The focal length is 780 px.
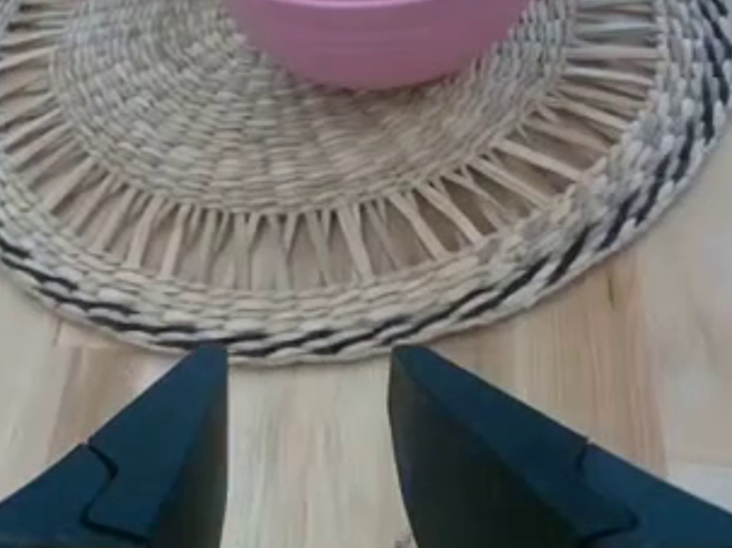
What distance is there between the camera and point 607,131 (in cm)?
33.8

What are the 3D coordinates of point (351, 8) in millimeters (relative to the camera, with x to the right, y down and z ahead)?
(-6, -93, 272)

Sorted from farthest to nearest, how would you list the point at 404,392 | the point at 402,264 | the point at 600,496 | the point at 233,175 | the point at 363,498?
the point at 233,175 → the point at 402,264 → the point at 363,498 → the point at 404,392 → the point at 600,496

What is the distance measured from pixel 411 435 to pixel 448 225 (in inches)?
8.74

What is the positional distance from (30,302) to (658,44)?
11.55 inches

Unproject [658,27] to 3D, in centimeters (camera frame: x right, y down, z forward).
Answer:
(12.9, -11.1, 37.0)

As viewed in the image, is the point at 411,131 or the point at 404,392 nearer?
the point at 404,392

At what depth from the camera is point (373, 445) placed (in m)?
0.27

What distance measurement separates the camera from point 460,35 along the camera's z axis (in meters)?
0.30

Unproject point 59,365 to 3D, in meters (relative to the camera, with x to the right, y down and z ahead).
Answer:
(-0.118, 0.036, 0.288)

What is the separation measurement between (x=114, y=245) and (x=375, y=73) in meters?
0.13

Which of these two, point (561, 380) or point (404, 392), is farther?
point (561, 380)

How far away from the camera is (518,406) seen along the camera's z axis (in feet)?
0.29

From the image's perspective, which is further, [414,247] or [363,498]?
[414,247]

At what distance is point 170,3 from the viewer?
399mm

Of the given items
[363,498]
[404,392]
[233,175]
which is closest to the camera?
[404,392]

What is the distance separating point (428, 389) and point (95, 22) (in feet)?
1.21

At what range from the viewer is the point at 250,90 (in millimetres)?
358

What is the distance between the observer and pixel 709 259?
306mm

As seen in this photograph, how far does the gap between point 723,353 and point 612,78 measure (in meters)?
0.13

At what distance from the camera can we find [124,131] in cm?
34.9

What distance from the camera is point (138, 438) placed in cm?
7.4

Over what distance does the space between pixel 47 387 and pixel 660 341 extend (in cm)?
22.1
